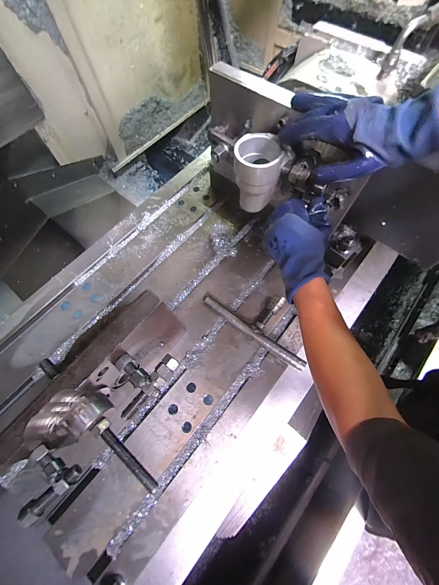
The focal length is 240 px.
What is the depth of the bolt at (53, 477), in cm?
30.2
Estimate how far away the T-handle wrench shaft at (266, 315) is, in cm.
53.2
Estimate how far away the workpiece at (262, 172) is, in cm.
40.9
